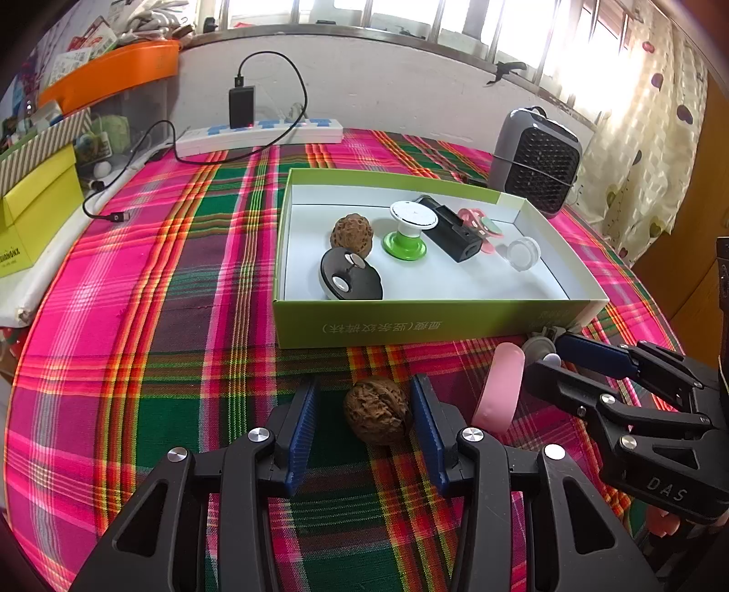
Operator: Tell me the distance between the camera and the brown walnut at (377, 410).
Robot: 10.7 centimetres.
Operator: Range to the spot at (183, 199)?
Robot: 21.8 centimetres.
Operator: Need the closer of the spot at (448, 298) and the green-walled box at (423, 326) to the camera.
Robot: The green-walled box at (423, 326).
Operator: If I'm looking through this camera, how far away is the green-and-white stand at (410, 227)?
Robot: 17.9 centimetres.
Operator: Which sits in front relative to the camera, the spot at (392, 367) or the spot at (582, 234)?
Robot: The spot at (392, 367).
